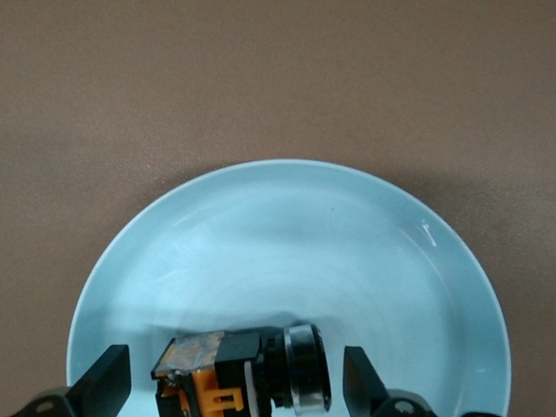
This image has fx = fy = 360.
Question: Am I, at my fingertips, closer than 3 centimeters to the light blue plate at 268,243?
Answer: nope

